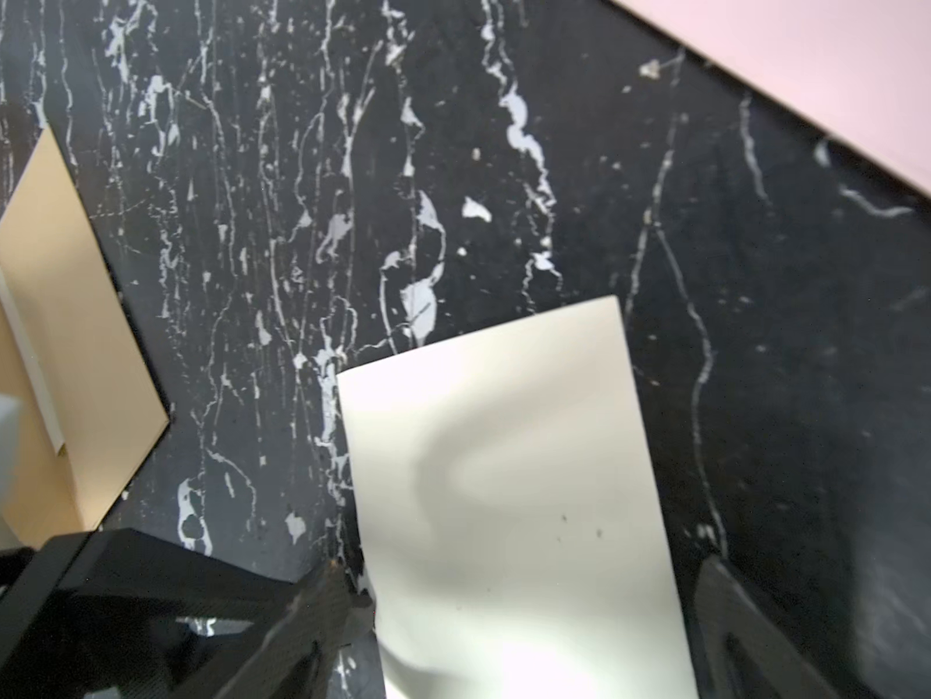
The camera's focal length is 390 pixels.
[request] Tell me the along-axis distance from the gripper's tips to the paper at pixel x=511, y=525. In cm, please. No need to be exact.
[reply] Still 2 cm.
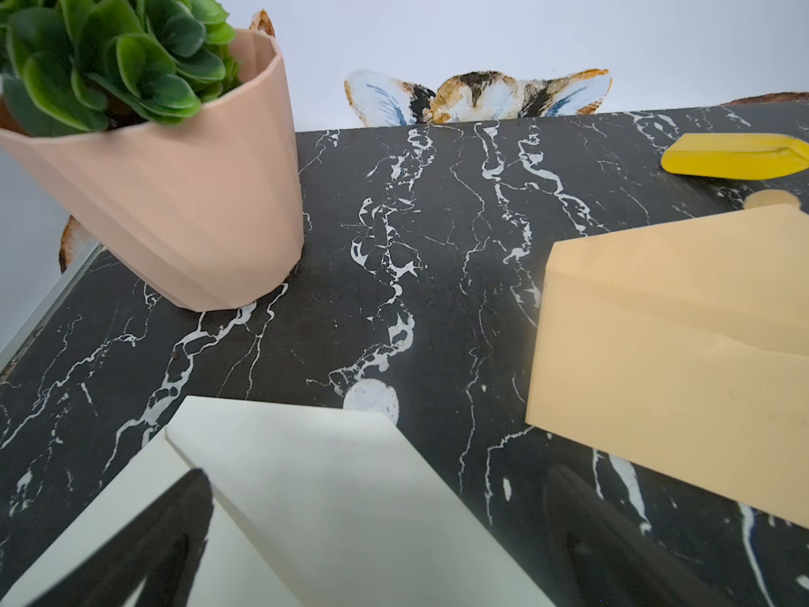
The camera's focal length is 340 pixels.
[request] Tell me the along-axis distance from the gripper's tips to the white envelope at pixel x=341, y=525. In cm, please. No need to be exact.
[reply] Still 3 cm.
